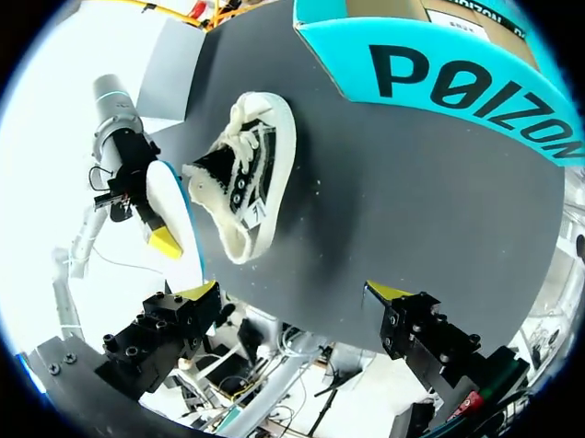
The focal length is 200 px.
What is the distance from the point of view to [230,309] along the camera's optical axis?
1449 mm

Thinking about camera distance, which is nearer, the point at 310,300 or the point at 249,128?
the point at 249,128

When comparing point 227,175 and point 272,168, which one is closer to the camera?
point 227,175

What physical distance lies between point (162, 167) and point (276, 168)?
149 millimetres

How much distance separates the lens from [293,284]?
0.313 meters

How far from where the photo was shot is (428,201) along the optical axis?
0.646 ft

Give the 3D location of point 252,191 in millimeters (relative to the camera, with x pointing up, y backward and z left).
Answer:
(35, -243, 51)

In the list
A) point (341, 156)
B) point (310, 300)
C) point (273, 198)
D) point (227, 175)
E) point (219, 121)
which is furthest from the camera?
point (219, 121)

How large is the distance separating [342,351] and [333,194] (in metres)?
0.911

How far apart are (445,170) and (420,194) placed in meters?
0.047

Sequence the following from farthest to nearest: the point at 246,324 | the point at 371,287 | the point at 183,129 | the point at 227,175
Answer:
the point at 246,324 → the point at 183,129 → the point at 227,175 → the point at 371,287

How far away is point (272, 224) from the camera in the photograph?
0.296 metres

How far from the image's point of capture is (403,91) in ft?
0.481

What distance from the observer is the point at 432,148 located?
0.181m

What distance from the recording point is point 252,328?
1.045 m

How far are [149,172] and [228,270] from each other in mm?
279

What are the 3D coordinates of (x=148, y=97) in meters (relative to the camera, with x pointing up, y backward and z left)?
(0.267, -0.274, 0.315)

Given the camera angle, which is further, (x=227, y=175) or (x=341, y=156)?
(x=341, y=156)

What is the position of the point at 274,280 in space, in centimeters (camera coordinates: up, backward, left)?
(-10.8, -33.0, 3.1)

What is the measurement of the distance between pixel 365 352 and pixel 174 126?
1.209 meters

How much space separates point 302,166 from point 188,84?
393 millimetres

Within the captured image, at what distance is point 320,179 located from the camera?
0.260 meters

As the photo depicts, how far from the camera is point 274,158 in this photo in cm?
24.7
